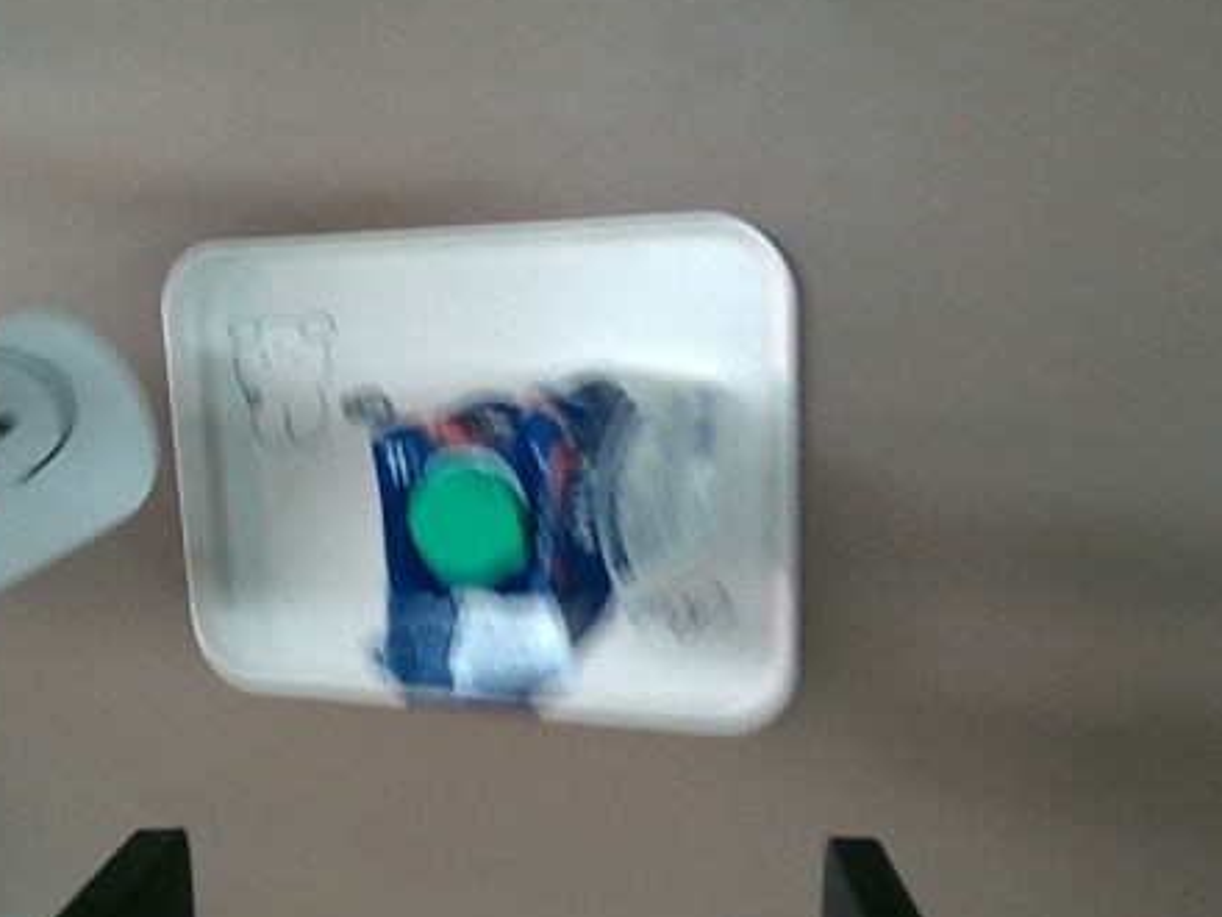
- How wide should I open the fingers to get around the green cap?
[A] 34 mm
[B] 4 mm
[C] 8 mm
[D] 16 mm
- A
